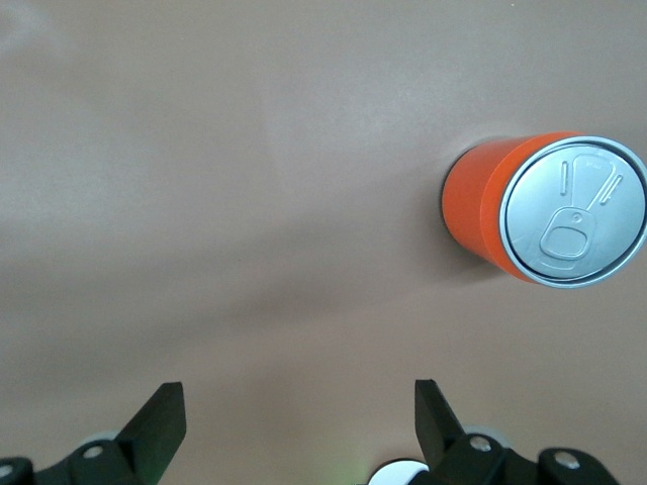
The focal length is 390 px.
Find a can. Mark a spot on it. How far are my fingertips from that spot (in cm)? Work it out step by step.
Where the fingertips would meet: at (300, 386), depth ≈ 16.4 cm
Can: at (547, 206), depth ≈ 41.4 cm
Ahead = object depth − fingertip depth = 41.4 − 16.4 = 25.0 cm
Right of the fingertips ≈ 24.7 cm
Down from the fingertips ≈ -10.0 cm
Straight-line distance = √(ahead² + right² + down²) = √(25.0² + 24.7² + (-10.0)²) = 36.5 cm
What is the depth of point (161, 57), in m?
0.583
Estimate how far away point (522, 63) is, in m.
0.572
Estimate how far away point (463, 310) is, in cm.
65.6
